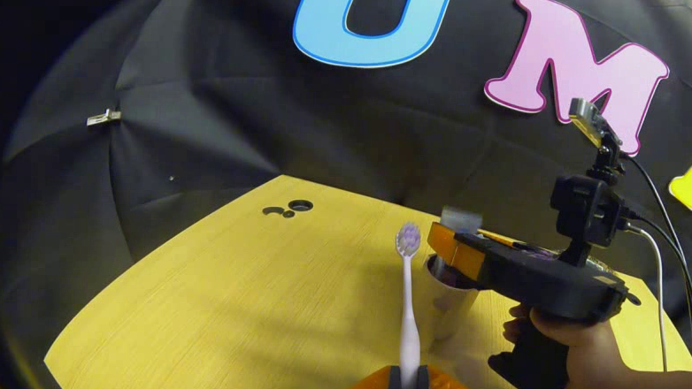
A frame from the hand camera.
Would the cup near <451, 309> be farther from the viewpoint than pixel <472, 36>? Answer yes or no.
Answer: No
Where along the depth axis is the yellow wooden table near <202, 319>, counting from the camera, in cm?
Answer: 28.6 cm
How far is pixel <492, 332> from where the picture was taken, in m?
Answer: 0.304 m
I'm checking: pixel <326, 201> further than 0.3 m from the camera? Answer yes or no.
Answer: Yes
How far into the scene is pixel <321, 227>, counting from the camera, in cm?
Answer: 52.6 cm
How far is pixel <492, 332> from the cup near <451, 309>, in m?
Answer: 0.119 m
